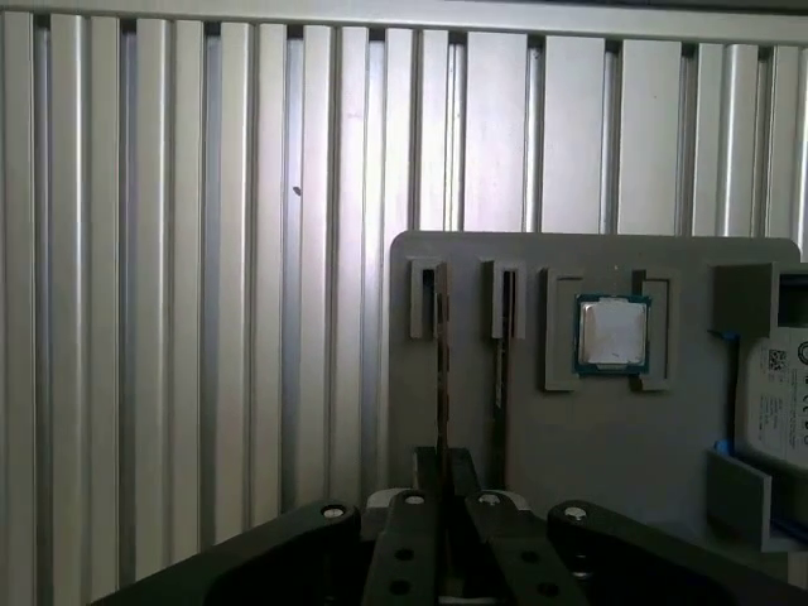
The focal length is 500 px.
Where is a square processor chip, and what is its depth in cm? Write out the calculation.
Location: (612, 322)
Opposite edges: (611, 372), (614, 295)
Size in the image = √((614 − 611)² + (372 − 295)²) = 77 px
Physical size ≈ 3.6 cm
Distance from the camera = focal length × physical size / size in the image = 500 × 3.6 / 77 = 23.4 cm
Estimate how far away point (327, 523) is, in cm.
10.1
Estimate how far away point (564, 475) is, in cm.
24.6
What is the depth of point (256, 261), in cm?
24.4
